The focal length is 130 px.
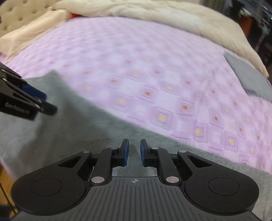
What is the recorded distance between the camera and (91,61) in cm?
35.2

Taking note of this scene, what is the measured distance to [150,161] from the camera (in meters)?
0.093

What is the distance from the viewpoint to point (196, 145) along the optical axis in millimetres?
217

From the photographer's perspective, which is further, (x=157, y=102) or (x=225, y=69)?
(x=225, y=69)

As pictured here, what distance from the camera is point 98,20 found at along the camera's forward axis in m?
0.646

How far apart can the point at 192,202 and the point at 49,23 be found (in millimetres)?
1108

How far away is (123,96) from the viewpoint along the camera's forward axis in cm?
27.4

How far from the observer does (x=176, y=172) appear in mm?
64

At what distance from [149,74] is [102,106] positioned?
152 mm

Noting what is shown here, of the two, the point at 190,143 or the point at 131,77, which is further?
the point at 131,77

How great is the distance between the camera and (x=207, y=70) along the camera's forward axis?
0.366 metres

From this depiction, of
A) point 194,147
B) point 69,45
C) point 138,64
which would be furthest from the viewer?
point 69,45

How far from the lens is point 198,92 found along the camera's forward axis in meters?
0.299

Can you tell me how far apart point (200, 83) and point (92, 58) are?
0.337 m

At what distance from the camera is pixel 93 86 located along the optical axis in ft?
0.948

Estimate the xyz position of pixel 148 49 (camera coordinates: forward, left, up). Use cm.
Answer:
(40.6, -4.5, 23.1)

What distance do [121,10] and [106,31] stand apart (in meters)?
0.332

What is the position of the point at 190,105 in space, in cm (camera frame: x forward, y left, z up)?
(27.1, -12.4, 2.5)

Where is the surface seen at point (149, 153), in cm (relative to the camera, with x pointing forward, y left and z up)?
(10.0, -1.2, -3.0)

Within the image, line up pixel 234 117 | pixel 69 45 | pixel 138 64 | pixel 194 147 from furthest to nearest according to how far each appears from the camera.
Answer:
pixel 69 45 > pixel 138 64 > pixel 234 117 > pixel 194 147

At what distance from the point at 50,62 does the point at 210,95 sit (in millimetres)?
528

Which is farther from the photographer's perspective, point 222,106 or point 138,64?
point 138,64

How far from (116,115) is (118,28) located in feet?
1.698
